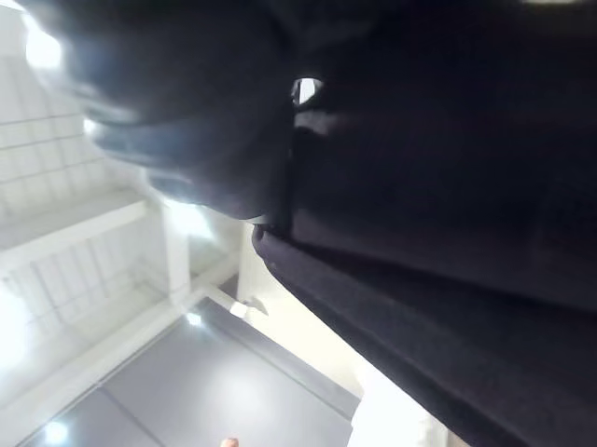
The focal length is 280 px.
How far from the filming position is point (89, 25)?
86 millimetres

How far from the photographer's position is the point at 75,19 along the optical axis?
8.4 cm

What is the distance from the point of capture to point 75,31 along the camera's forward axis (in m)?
0.087
